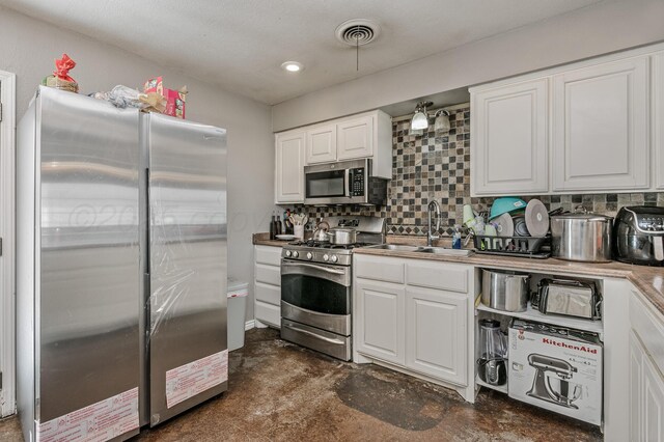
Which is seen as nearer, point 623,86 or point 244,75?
point 623,86

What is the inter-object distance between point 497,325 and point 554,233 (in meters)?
0.68

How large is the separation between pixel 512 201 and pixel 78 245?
2631mm

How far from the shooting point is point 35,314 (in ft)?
4.74

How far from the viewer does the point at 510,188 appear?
7.28ft

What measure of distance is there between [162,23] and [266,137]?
1604mm

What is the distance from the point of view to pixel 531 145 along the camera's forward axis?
2.14 metres

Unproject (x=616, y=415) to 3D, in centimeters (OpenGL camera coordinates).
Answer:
(142, -97, -162)

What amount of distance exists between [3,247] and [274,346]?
6.58 feet

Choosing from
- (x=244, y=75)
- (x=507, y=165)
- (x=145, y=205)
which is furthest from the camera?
(x=244, y=75)

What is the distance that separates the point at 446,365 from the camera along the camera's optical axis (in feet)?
7.01

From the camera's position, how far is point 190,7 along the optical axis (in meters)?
1.95

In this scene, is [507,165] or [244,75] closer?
[507,165]

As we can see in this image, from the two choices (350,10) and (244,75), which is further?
(244,75)

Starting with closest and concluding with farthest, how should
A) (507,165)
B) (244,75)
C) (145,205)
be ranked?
(145,205), (507,165), (244,75)

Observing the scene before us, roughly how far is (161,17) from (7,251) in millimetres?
1697

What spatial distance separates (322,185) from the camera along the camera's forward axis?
10.6 feet

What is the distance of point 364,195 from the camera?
2.91 metres

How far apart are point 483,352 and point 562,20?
2155 millimetres

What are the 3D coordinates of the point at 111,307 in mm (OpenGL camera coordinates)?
(-1098, -431, -1616)

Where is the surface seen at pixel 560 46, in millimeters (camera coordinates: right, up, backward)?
(1422, 1087, -2018)

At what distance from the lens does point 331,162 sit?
3189mm

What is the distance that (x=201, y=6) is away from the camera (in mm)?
1942
